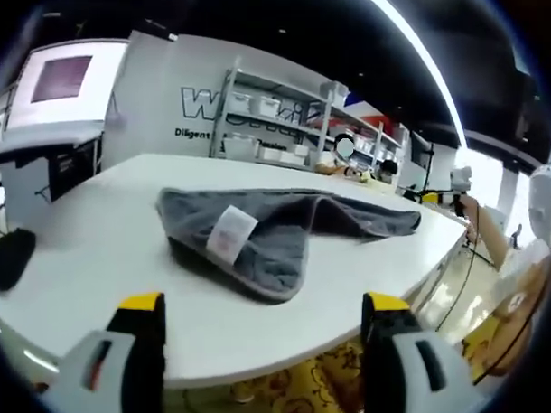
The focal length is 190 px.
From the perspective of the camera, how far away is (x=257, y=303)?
0.505 feet

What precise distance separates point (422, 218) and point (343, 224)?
0.774 meters

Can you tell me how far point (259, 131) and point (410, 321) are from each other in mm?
3091

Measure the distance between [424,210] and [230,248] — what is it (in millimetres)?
1597

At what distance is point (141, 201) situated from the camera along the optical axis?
0.298m

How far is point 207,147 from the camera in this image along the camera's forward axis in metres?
2.604

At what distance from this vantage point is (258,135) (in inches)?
113.55

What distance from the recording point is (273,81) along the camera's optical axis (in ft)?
7.026

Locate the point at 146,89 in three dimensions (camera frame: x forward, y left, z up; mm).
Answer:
(1778, 1754, 1625)

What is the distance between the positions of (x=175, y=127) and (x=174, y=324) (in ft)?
9.196

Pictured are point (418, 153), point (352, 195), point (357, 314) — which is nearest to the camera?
point (357, 314)

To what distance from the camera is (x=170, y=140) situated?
90.10 inches

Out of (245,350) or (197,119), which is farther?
(197,119)

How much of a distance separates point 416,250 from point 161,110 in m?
2.935

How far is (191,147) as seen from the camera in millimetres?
2482

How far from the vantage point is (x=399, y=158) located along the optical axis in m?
4.388

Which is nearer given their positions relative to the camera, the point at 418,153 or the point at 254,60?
the point at 418,153

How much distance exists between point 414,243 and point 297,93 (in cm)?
277.3

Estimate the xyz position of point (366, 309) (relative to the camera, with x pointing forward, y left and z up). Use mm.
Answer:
(90, -53, -60)

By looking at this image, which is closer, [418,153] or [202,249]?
[202,249]

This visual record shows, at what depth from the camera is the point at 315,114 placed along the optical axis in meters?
3.181

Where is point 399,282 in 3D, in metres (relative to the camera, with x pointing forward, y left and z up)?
(0.216, -0.181, -0.109)

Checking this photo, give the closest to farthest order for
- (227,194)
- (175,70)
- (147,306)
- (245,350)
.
(147,306)
(245,350)
(227,194)
(175,70)
